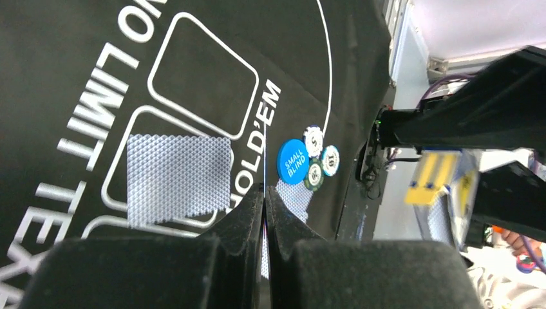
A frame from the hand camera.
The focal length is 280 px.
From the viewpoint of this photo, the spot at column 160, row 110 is 199 mm away.
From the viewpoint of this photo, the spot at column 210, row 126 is 232 mm away.
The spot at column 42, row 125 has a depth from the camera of 152 mm.
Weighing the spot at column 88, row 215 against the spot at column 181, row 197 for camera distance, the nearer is the spot at column 88, row 215.
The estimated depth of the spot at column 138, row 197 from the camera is 191 mm.
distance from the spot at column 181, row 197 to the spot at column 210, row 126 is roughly 62 mm
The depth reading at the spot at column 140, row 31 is 186 mm.
